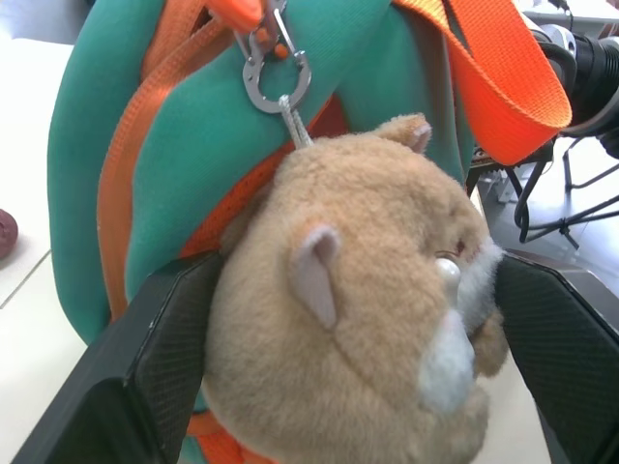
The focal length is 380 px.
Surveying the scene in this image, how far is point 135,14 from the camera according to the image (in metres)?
0.088

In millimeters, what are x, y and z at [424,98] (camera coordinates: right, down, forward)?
(34, -40, 111)

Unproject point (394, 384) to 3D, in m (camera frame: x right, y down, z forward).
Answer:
(0.016, 0.029, 0.072)

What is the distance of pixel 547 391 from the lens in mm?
75

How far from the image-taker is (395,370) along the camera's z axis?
72mm

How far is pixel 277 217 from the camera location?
0.083 meters

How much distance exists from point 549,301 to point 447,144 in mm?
62

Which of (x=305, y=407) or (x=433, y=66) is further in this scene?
(x=433, y=66)

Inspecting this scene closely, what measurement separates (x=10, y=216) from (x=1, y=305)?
83 millimetres

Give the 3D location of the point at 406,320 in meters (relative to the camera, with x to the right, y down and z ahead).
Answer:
(0.019, 0.017, 0.074)

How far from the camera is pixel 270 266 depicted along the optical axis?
0.258 ft

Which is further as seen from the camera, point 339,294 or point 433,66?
point 433,66

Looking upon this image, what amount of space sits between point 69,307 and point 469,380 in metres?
0.116

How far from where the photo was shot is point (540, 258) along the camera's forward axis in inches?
3.30

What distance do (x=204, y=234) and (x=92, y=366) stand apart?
0.040m

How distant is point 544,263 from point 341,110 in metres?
0.061

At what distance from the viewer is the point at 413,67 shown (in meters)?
0.106

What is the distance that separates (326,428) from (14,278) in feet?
1.267

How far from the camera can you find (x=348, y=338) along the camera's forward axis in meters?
0.073

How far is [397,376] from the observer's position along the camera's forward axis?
7.2 centimetres

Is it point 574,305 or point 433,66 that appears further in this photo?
point 433,66
